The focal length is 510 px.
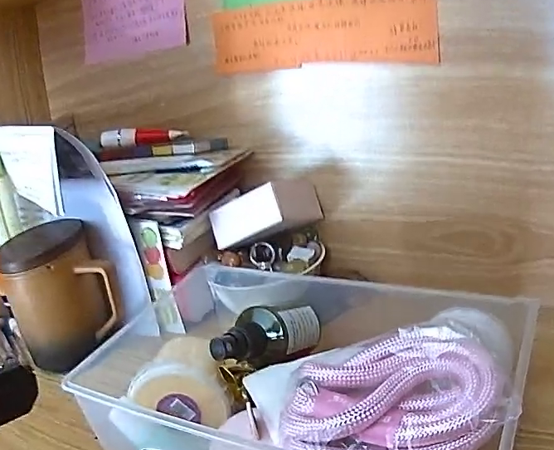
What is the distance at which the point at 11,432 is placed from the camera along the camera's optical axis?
0.363 m

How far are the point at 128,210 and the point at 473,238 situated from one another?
0.294m

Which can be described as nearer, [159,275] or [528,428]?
[528,428]

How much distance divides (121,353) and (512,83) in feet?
1.131

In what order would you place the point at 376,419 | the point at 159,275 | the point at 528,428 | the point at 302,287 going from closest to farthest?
the point at 376,419 < the point at 528,428 < the point at 302,287 < the point at 159,275

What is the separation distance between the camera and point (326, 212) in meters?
0.476

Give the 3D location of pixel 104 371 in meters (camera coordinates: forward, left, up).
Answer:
(0.315, 0.116, -0.090)

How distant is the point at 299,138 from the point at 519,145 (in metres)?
0.191

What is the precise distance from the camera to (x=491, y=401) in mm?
208

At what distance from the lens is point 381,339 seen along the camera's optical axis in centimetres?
27.2

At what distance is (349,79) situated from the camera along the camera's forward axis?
1.384 ft

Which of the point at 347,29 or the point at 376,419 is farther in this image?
the point at 347,29

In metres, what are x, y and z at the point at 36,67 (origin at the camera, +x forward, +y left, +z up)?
(0.571, 0.304, 0.202)

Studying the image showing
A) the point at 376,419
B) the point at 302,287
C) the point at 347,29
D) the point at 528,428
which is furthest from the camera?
the point at 347,29

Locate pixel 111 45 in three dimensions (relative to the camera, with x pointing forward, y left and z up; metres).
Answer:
(0.522, 0.187, 0.199)

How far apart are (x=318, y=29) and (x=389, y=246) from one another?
8.01 inches

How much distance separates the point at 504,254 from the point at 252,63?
28.2 cm

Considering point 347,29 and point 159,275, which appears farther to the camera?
point 159,275

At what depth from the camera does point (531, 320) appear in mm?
262

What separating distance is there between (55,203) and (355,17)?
0.901 feet

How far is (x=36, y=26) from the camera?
55.7cm

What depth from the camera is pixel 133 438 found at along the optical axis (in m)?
0.273

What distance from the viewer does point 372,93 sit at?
16.39 inches
